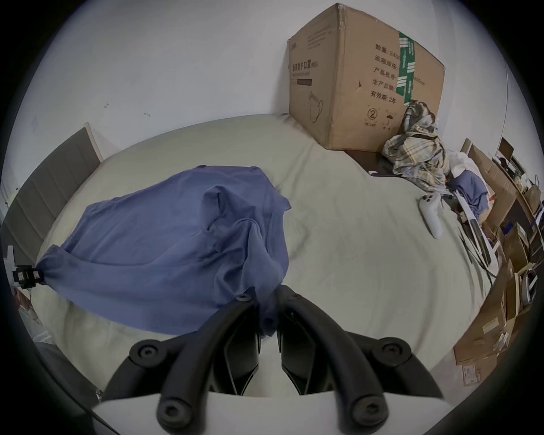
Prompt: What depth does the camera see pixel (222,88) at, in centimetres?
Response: Pixel (222,88) sits 71.4 centimetres from the camera.

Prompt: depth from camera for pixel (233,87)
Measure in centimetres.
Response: Pixel (233,87) appears at a camera distance of 72.4 centimetres.

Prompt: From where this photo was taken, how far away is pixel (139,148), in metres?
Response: Seen from the camera, pixel (139,148) lies at a depth of 0.677 metres.

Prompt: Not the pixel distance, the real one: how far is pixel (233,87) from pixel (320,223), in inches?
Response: distance from pixel (233,87) to pixel (320,223) is roughly 37.3 inches

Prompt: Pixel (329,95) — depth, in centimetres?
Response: Pixel (329,95) lies at roughly 37.7 centimetres from the camera.

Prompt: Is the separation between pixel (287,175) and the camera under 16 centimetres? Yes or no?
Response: no

